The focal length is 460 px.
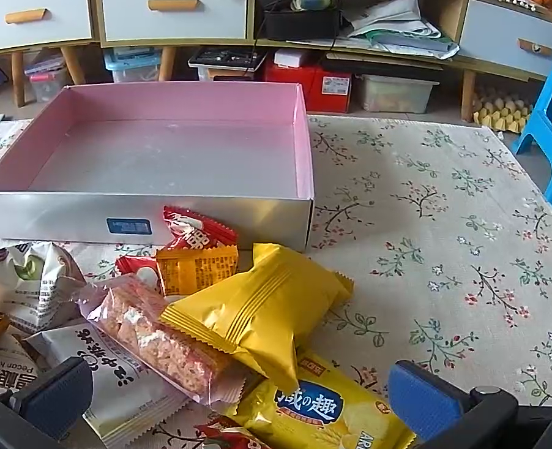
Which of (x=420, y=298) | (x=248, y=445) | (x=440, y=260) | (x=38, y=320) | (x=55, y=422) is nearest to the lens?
(x=55, y=422)

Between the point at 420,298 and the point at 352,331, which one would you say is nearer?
the point at 352,331

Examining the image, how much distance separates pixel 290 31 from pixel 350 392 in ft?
3.33

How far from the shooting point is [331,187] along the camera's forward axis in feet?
1.30

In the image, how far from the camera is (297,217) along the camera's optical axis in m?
0.30

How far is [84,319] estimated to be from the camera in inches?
9.02

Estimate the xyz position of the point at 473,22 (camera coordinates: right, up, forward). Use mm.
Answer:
(526, 536, 1036)

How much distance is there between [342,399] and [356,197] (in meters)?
0.21

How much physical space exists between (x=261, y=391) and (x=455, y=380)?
0.406 ft

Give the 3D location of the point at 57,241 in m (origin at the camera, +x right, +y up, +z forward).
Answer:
(-0.167, -0.011, 0.320)

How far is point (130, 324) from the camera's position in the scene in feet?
0.72

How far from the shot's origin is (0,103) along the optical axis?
1.20 meters

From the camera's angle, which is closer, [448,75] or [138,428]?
[138,428]

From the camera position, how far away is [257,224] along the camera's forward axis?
0.31 meters

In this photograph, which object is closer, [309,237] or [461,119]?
[309,237]

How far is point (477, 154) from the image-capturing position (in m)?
0.48

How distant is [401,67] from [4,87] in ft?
4.09

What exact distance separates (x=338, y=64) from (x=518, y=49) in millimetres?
523

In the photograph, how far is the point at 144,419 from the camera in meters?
0.20

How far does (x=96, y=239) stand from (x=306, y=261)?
159mm

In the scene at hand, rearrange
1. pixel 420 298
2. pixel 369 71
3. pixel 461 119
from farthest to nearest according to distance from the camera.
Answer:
pixel 461 119 → pixel 369 71 → pixel 420 298

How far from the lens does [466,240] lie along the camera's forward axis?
0.36m

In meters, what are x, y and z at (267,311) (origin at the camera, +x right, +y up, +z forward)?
(-0.004, -0.042, 0.218)
